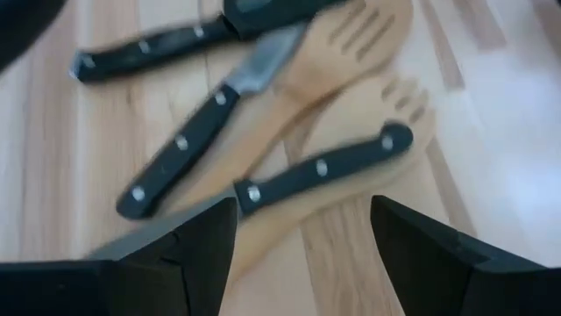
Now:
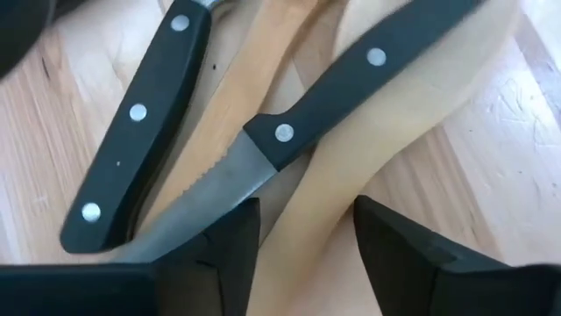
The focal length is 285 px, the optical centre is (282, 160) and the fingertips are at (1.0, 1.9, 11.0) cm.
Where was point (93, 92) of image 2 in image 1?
[153, 118]
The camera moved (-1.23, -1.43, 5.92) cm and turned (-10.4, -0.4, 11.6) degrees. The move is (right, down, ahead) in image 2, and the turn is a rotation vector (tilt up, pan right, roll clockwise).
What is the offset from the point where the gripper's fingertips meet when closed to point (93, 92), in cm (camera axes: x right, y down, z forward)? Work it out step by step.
In image 1: (153, 118)
Lens distortion: small
Without the rotation = (153, 118) rotated by (10.4, 0.4, -11.6) degrees = (140, 92)
Disparity in x = 140 - 93 = 47 px
Pixels from centre = 140 - 282 = -142 px
Depth = (focal length · move right - pixels from centre · move ahead) / disparity = (285 · (-1.23) - (-142) · 5.92) / 47 = (-350.55 - (-840.64)) / 47 = 490.09 / 47 = 10.4 cm
Right of the camera = (x - centre x) · depth / focal length = (93 - 282) · 10.4 / 285 = -6.9 cm
Down from the camera = (y - centre y) · depth / focal length = (92 - 160) · 10.4 / 285 = -2.5 cm
Offset = (right, down, depth) - fingertips = (-6.9, -2.5, 10.4) - (1.0, 1.9, 11.0) = (-7.9, -4.4, -0.6) cm
Would closing now pinch that exact spot? no
